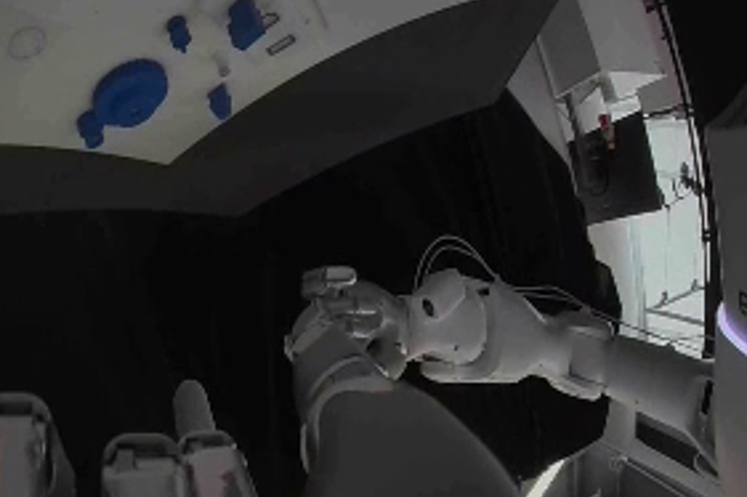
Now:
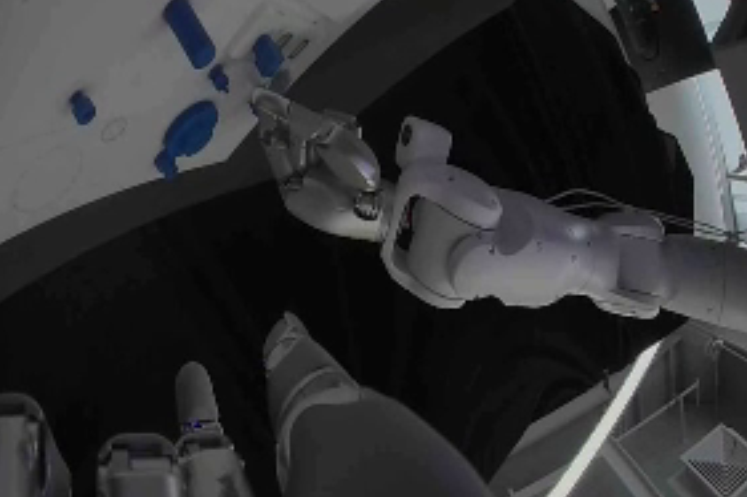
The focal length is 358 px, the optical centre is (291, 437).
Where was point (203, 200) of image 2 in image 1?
[132, 207]
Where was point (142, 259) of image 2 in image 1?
[45, 250]
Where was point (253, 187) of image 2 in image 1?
[188, 214]
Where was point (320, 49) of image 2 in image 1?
[303, 62]
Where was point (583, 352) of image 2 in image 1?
[500, 457]
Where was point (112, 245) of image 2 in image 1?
[13, 222]
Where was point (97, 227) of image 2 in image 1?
out of view
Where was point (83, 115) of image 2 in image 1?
out of view
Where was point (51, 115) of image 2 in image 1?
out of view
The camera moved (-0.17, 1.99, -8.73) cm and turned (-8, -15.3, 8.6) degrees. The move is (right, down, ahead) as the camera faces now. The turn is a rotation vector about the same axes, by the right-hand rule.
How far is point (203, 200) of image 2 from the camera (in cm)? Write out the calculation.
Match in image 1: (132, 207)
Lens distortion: too large to triangulate
Depth by eye ~ 55.2 cm
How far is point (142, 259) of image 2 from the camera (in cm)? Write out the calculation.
Match in image 1: (45, 250)
Lens distortion: too large to triangulate
Depth by eye ~ 47.1 cm
